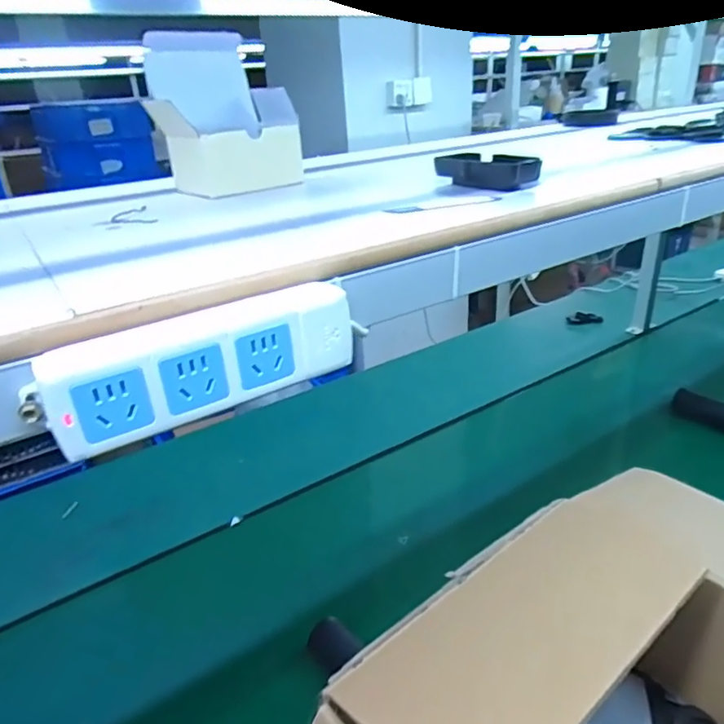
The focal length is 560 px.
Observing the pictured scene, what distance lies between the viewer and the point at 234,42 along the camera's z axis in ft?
2.161

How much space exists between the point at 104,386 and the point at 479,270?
11.49 inches

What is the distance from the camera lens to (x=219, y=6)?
151.4cm

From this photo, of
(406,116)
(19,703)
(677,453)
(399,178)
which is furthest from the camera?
(406,116)

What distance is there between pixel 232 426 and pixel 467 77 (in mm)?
1788

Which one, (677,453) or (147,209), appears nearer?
(147,209)

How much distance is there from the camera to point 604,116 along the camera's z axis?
44.04 inches

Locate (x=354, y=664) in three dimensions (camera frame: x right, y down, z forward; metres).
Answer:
(-0.007, 0.282, 0.519)

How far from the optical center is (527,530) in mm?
656

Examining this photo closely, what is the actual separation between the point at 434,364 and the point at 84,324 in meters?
1.713

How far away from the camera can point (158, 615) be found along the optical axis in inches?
42.72

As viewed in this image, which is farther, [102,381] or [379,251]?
[379,251]

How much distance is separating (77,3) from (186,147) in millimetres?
906

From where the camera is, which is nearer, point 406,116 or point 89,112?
point 406,116

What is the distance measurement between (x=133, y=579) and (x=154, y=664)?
0.611 ft

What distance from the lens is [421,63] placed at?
2204 mm

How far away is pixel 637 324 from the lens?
1672 millimetres

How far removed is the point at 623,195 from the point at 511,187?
10.3 centimetres

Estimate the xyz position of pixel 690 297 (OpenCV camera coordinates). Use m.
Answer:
(1.119, -0.221, 1.897)

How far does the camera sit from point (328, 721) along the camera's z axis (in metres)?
0.477

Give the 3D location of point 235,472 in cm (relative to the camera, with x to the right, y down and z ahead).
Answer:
(-34.3, 29.9, 150.5)

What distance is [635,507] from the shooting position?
2.163ft

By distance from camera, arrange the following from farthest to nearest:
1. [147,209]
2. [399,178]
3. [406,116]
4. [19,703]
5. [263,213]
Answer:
[406,116]
[19,703]
[399,178]
[263,213]
[147,209]
